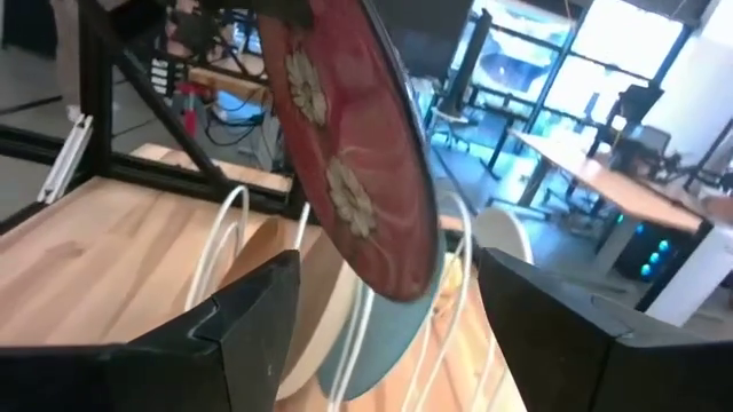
The estimated depth of the point at (684, 110) from the camera is 12ft.
The point at (573, 256) lies at roughly 10ft from the camera.
The z-distance from the camera to the point at (711, 147) is 11ft.
The distance from the camera to the point at (606, 128) is 12ft.
From the point at (711, 147) to the point at (598, 369) it is 15ft.
The segment joining the point at (573, 256) and the point at (684, 110) has a length of 7ft.
The 3D distance between the point at (606, 128) and the point at (26, 323) comes to 14ft.
